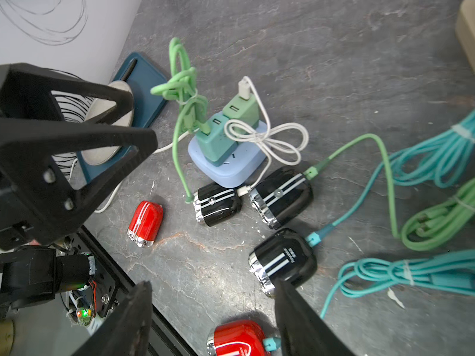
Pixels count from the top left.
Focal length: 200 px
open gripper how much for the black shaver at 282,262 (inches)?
2.6 inches

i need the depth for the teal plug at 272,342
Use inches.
8.6 inches

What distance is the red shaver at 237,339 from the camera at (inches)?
8.9 inches

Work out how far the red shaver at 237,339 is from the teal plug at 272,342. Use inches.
1.5 inches

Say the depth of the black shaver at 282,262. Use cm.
21.7 centimeters

